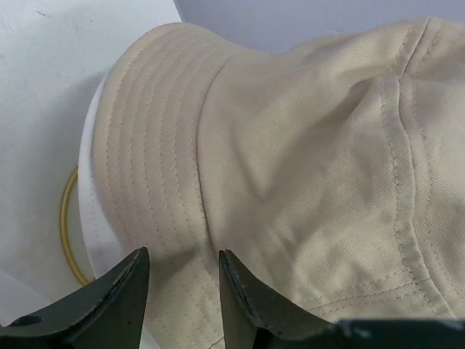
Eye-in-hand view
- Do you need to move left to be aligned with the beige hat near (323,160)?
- no
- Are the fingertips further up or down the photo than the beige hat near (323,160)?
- down
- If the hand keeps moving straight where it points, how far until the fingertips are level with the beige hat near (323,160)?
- 2 cm
